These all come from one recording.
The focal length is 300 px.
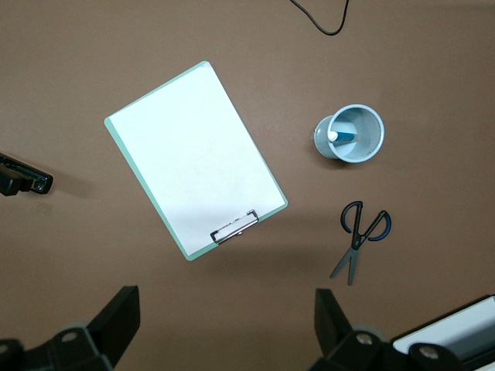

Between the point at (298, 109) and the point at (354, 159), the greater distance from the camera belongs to the point at (298, 109).
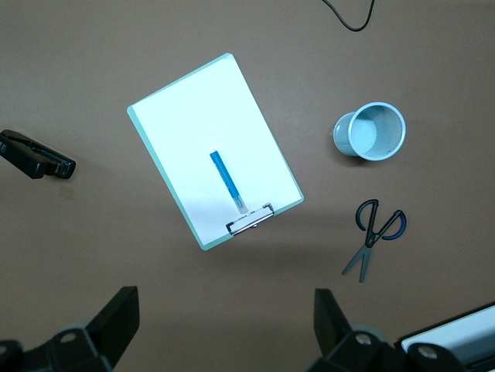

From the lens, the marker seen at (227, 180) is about 56 centimetres away.
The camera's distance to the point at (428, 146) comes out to 56 centimetres.
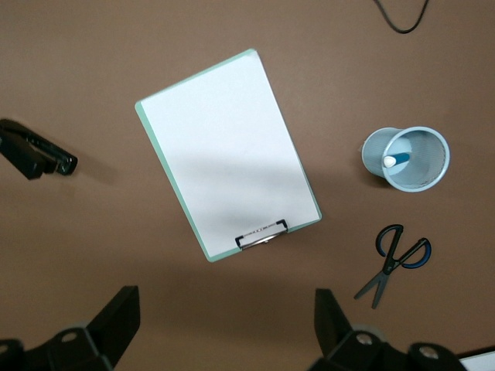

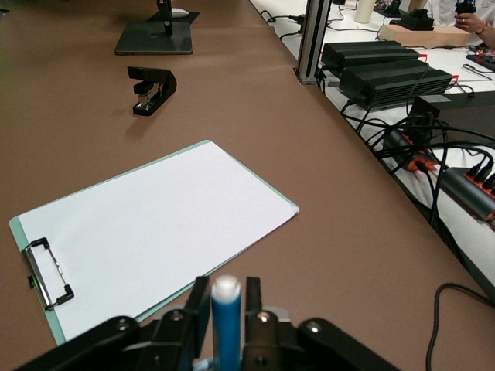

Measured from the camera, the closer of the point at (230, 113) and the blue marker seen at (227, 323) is the blue marker seen at (227, 323).
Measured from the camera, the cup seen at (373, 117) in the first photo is 47 centimetres away.
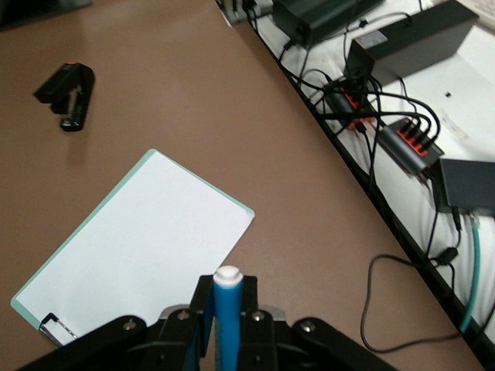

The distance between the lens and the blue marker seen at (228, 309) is 15 centimetres.
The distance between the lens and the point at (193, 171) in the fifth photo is 51 centimetres.
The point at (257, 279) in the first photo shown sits 58 centimetres from the camera.
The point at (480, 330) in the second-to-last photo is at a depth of 30 centimetres.
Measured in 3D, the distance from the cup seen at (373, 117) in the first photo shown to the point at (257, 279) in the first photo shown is 36 centimetres.
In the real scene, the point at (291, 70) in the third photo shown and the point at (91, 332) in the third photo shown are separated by 46 centimetres, point to point.
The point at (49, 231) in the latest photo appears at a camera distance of 47 centimetres.
